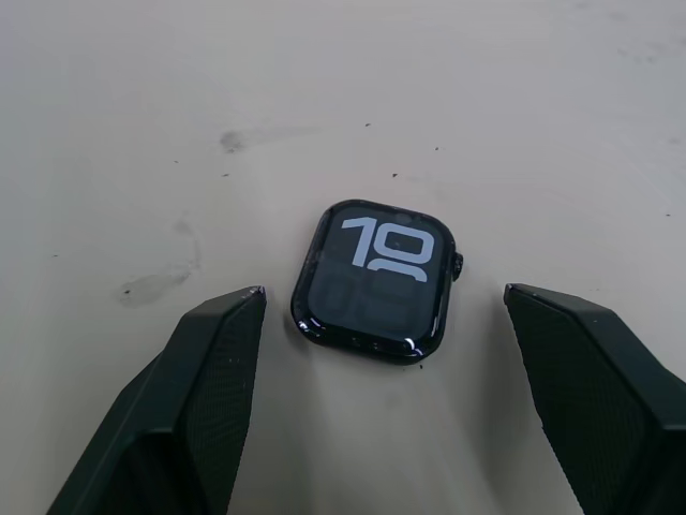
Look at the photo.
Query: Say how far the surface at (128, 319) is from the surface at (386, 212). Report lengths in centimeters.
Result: Roughly 7.3 cm
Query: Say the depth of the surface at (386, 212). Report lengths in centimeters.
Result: Roughly 11.4 cm
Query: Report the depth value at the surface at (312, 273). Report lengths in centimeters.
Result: Roughly 10.5 cm
